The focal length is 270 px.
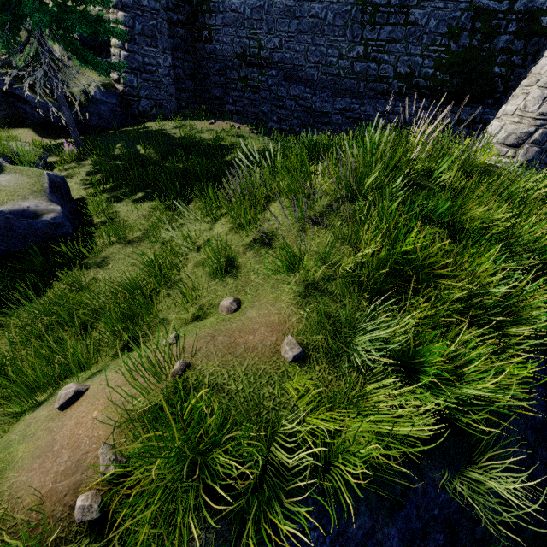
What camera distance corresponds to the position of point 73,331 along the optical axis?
17.2ft

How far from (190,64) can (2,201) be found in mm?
16836

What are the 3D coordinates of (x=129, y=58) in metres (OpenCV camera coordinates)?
(-7.81, -11.65, 14.83)

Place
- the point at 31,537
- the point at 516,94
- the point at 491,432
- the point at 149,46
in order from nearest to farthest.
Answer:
the point at 31,537 < the point at 491,432 < the point at 516,94 < the point at 149,46

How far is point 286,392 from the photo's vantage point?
2.73m

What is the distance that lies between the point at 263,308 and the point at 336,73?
16954 millimetres

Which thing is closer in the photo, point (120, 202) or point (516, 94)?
point (120, 202)

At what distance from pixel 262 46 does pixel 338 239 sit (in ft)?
59.1

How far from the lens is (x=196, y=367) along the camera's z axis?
2895 millimetres

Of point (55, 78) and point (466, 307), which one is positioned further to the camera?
point (55, 78)

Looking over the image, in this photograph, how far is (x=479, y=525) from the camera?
329 centimetres

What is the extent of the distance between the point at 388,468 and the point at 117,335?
14.8 feet

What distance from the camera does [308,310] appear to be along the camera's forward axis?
3293 mm

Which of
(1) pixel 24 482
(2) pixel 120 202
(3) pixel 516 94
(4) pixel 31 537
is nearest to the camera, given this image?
(4) pixel 31 537

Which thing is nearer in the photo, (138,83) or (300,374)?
(300,374)

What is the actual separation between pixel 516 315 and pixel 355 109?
15495 mm

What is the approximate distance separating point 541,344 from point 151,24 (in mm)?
20743

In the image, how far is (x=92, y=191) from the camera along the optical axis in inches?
375

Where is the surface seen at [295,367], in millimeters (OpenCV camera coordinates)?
(238, 1031, 2984)

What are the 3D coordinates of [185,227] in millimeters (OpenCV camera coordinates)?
(-2247, -1173, 7016)

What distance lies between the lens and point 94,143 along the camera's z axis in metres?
12.8

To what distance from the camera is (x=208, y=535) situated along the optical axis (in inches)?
86.4

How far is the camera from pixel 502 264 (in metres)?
3.47
